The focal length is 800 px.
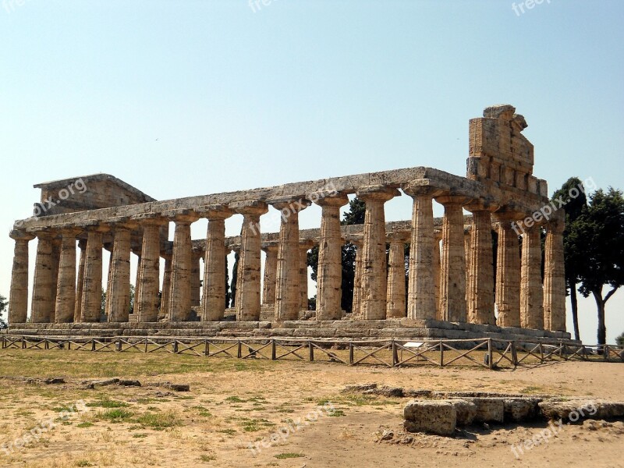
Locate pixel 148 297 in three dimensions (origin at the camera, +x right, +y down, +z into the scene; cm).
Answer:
(-1139, 443, 5566)

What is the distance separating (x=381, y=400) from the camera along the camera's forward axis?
22.6m

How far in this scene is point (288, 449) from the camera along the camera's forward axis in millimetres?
16078

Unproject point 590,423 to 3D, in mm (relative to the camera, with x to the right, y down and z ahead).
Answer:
(6219, 4230, 17859)

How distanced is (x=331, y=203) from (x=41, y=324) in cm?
2713

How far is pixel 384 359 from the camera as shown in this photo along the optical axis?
34.2 m

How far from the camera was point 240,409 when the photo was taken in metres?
21.0

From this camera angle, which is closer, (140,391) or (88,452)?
(88,452)

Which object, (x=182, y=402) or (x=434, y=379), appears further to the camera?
(x=434, y=379)

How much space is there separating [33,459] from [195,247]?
5388cm

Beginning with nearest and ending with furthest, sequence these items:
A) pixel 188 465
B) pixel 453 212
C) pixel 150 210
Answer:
pixel 188 465, pixel 453 212, pixel 150 210

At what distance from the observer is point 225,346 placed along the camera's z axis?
141 ft

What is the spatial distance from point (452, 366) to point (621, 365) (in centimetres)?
922

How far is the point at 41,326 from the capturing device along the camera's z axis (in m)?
59.8

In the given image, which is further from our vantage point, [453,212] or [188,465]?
[453,212]

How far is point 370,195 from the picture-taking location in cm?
4366

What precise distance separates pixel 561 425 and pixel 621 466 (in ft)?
9.54

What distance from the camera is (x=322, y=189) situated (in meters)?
45.3

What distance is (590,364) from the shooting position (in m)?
34.6

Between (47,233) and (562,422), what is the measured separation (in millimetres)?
52144

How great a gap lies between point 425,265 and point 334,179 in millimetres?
7332

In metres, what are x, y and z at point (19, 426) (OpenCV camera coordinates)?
(-6.48, 4.27, 17.72)

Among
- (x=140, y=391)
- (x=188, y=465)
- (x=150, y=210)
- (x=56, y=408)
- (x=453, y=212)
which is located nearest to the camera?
(x=188, y=465)
